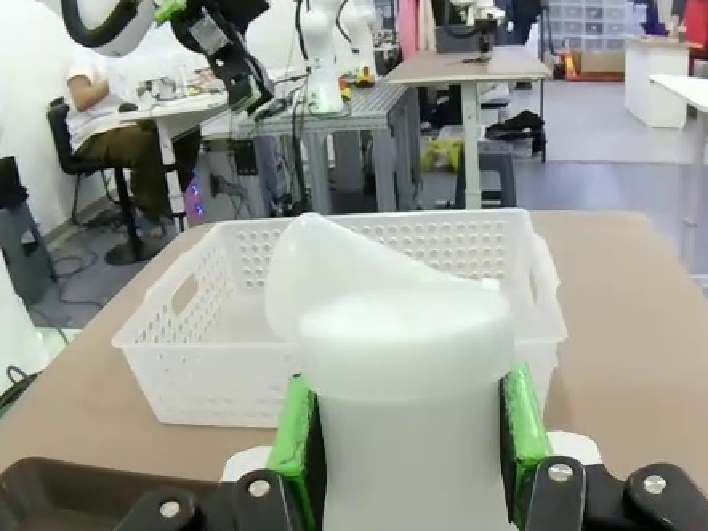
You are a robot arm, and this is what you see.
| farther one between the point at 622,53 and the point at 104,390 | the point at 622,53 |
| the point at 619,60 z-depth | 18.1 feet |
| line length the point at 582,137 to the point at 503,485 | 15.9 feet |
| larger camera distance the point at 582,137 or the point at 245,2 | the point at 582,137 |
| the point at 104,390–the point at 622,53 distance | 20.8 feet |
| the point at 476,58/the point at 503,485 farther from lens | the point at 476,58 |
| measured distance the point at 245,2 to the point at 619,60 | 20.2 feet |
